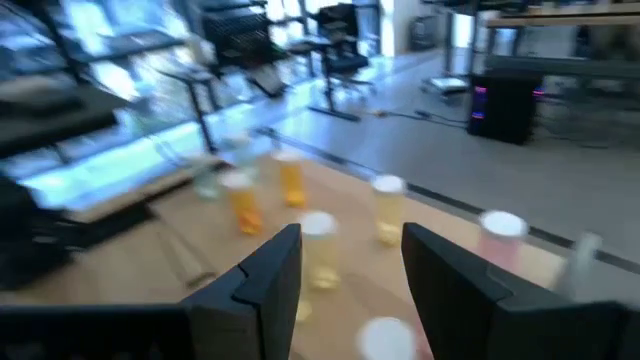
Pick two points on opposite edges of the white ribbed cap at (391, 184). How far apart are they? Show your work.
Actual size ≈ 2.8 cm
Endpoints: (371, 184), (405, 184)
Size in the image = 405 - 371 = 34 px
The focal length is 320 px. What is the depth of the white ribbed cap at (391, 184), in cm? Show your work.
Distance from the camera = focal length · actual size / size in the image = 320 · 2.8 / 34 = 26.4 cm
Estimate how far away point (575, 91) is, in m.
2.377
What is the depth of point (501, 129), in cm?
257.4
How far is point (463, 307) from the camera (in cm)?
6.8
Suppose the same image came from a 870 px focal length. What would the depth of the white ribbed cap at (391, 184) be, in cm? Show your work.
Distance from the camera = focal length · actual size / size in the image = 870 · 2.8 / 34 = 71.6 cm
